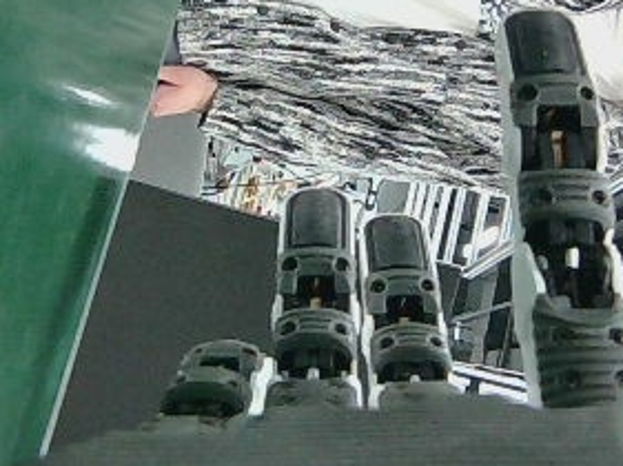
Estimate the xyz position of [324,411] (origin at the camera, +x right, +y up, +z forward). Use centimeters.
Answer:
(0.1, -1.9, 11.0)

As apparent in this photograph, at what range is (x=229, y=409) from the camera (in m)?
0.201

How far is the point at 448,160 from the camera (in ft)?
4.575

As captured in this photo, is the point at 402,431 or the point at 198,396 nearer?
the point at 402,431

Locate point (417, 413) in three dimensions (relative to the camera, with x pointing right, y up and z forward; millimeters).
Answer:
(11, -18, 107)

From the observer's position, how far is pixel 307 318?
0.228 metres

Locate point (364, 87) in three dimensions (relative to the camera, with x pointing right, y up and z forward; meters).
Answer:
(0.072, 0.196, 1.377)

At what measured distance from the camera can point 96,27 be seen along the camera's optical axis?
165 mm

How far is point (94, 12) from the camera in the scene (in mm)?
161

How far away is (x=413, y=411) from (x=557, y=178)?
10.4 cm

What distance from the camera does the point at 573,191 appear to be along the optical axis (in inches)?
7.86

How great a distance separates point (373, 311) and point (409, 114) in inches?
45.61

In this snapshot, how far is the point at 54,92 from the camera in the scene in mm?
149

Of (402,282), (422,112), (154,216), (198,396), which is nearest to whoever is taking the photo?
(198,396)

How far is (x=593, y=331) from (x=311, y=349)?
0.061 metres

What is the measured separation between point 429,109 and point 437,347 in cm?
116.3

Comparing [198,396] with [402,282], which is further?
[402,282]

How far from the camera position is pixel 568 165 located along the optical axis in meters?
0.202

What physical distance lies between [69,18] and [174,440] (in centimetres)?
7.4

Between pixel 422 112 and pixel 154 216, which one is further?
pixel 422 112

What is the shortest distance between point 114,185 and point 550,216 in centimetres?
9.5

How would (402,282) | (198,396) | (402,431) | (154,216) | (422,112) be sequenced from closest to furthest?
(402,431) → (198,396) → (402,282) → (154,216) → (422,112)

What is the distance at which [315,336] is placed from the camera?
0.734ft
